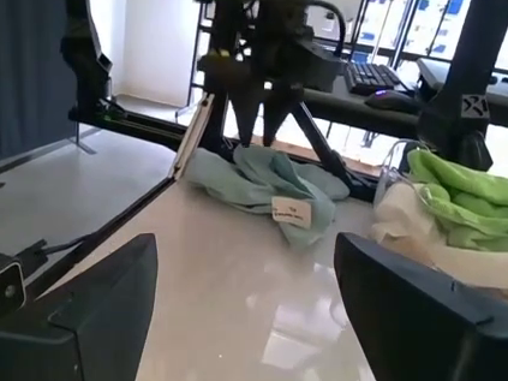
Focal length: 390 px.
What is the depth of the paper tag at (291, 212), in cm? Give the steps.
Real size ≈ 4.6 cm
Opposite edges: (272, 208), (311, 216)
Size in pixels = √((311 - 272)² + (216 - 208)²) = 40 px
Depth = focal length × real size / size in pixels = 390 × 4.6 / 40 = 44.8 cm
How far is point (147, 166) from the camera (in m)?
2.552
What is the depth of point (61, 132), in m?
2.667
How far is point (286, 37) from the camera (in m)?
0.412
